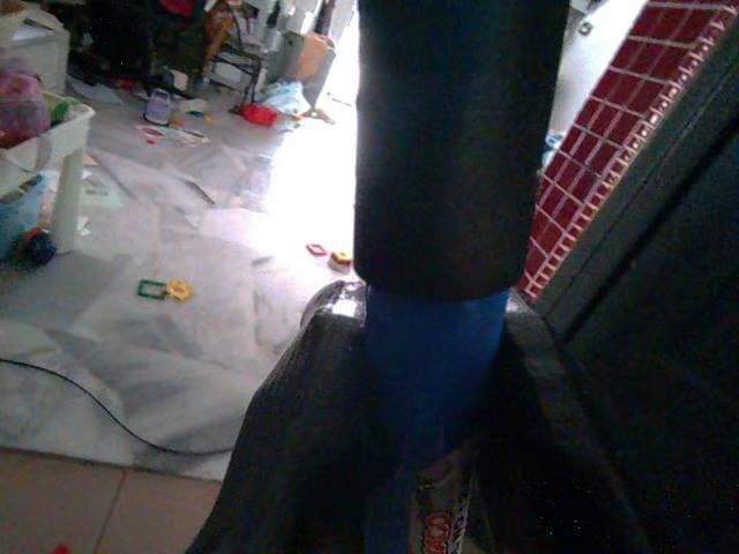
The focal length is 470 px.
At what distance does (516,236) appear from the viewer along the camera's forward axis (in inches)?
2.40

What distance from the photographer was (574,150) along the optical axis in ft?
2.754

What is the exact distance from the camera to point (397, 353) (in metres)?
0.066

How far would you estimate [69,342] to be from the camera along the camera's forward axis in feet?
3.426

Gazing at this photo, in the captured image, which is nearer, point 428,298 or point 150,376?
point 428,298

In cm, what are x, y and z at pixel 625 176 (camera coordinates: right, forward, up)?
(38.3, 71.5, 13.8)

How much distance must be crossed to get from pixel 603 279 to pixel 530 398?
79.7cm

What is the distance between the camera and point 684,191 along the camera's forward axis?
2.293ft

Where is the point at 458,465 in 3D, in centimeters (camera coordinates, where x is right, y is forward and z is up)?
(1.4, 7.8, -3.3)

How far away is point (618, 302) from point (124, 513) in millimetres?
904

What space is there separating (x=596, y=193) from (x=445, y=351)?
82.4cm

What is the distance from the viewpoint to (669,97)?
0.708 meters

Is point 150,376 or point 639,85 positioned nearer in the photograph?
point 639,85

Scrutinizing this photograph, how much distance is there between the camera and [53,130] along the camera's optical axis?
982 mm

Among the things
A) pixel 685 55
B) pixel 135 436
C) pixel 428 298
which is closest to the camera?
pixel 428 298

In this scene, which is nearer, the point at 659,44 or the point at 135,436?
the point at 659,44

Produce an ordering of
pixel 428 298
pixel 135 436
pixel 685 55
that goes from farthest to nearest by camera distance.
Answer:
pixel 135 436, pixel 685 55, pixel 428 298

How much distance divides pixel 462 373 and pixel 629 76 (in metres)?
0.877

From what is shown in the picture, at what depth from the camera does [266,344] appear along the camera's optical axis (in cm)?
129.2

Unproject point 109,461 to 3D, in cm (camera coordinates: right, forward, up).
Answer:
(-48.0, 86.4, -35.5)

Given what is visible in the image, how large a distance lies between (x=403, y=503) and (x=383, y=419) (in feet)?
0.062

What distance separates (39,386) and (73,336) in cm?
15.1

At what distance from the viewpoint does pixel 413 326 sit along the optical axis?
0.209ft
